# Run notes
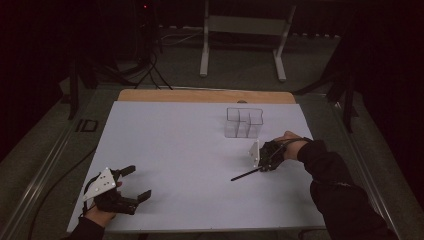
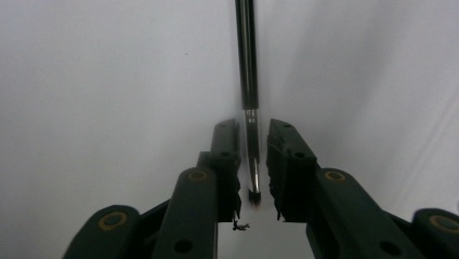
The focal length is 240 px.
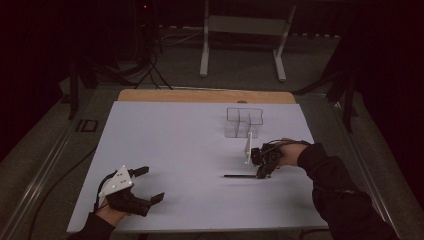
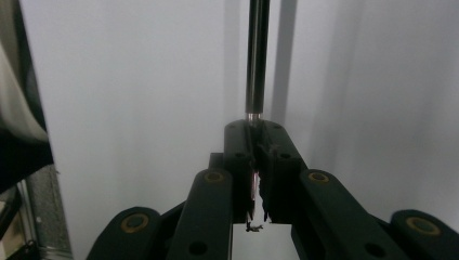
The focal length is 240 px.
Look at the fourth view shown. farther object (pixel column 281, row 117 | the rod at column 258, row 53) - Pixel column 281, row 117.
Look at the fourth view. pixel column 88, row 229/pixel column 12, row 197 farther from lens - Pixel column 12, row 197.
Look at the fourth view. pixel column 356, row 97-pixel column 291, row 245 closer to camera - Pixel column 356, row 97.
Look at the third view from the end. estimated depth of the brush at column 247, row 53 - 10.1 centimetres.
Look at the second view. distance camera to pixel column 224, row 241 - 13.1 centimetres.
